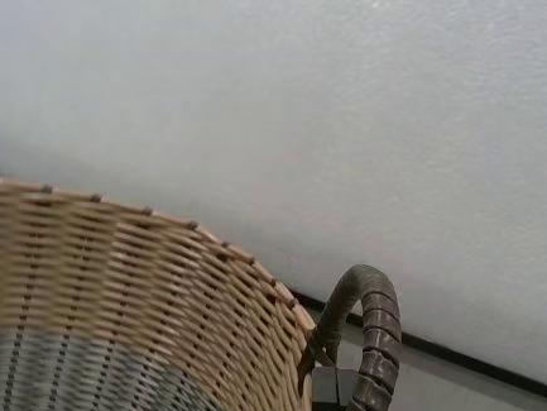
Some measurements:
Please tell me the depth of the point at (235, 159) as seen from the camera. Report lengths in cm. 50.5 centimetres
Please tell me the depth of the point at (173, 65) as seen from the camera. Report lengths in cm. 52.0 centimetres
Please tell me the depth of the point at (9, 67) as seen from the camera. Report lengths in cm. 58.1 centimetres
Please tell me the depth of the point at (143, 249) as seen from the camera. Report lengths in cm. 39.0 centimetres
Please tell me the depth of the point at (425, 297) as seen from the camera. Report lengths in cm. 45.2 centimetres
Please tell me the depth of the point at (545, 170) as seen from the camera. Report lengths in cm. 41.1 centimetres
